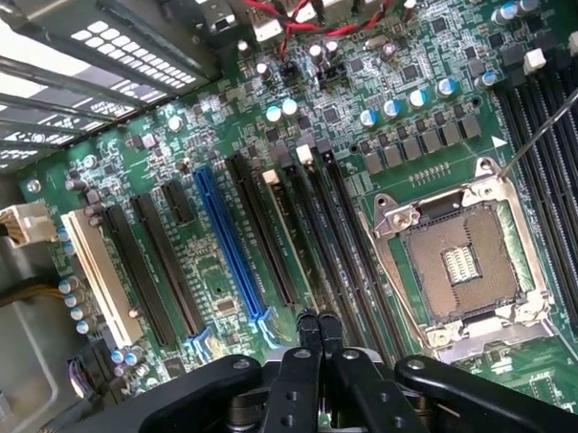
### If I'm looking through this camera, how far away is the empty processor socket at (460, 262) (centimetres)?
around 20.5 centimetres

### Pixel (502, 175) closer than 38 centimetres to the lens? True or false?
true

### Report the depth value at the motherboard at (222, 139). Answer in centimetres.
around 21.3 centimetres

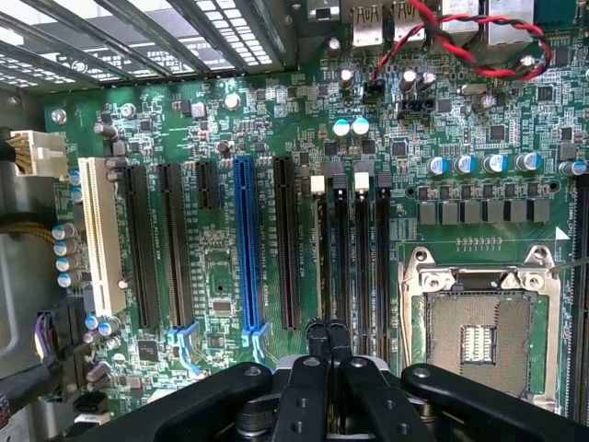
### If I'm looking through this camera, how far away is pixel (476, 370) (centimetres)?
around 18.5 centimetres

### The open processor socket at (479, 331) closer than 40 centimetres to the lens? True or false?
true

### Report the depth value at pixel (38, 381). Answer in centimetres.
around 15.5 centimetres

